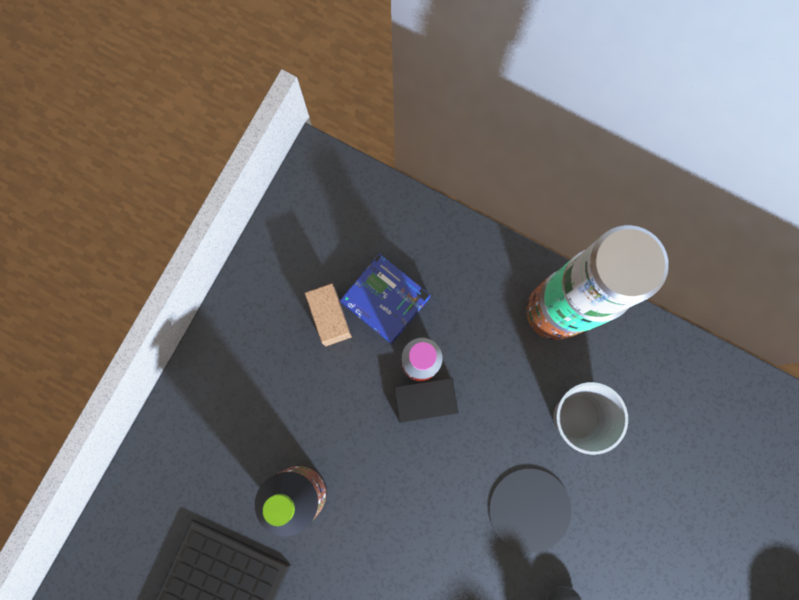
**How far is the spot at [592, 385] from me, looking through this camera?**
930 millimeters

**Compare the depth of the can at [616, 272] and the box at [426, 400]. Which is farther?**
the box

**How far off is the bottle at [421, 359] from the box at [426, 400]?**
107 millimeters

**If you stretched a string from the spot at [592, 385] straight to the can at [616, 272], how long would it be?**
273 millimeters

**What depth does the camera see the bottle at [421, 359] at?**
897 millimeters

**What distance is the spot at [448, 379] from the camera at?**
992 millimeters

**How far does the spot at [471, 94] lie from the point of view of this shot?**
1375 millimeters

